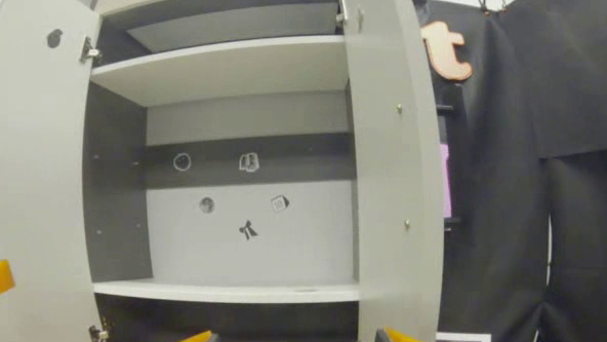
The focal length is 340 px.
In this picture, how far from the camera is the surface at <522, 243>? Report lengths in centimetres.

About 50.6 cm.

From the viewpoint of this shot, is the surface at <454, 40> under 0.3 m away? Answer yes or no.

no

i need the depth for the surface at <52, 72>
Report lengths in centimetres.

I'd say 21.4 cm.

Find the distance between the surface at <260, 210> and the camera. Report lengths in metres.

I'd estimate 0.415 m.

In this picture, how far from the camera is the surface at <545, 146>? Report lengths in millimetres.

Roughly 496 mm from the viewpoint.

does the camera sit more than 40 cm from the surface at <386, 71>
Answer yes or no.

no

